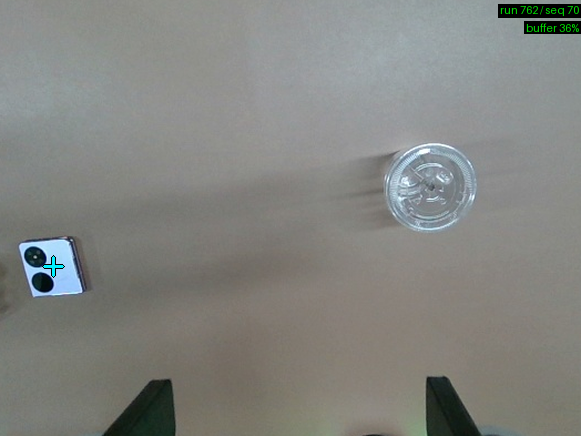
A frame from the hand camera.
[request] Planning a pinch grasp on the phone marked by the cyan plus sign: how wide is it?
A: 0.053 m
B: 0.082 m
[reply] B
